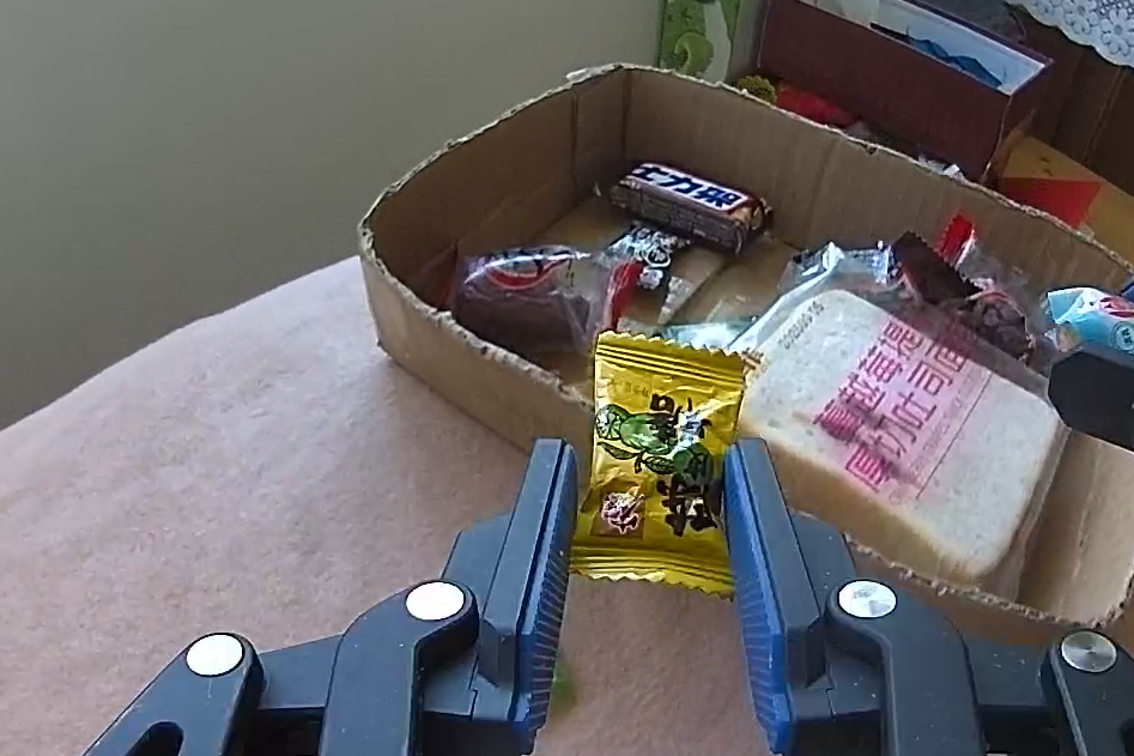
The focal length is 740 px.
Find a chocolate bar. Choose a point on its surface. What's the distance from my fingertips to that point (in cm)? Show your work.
Where the fingertips would meet: pixel (650, 460), depth ≈ 13.1 cm
Chocolate bar: pixel (667, 197), depth ≈ 31.5 cm
Ahead = object depth - fingertip depth = 31.5 - 13.1 = 18.4 cm
Right of the fingertips ≈ 0.7 cm
Down from the fingertips ≈ -6.5 cm
Total distance = √(ahead² + right² + down²) = √(18.4² + 0.7² + (-6.5)²) = 19.5 cm
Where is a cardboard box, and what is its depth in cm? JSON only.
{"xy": [828, 40], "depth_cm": 78.6}
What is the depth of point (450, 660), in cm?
7.2
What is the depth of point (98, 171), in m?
0.505
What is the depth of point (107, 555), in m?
0.186
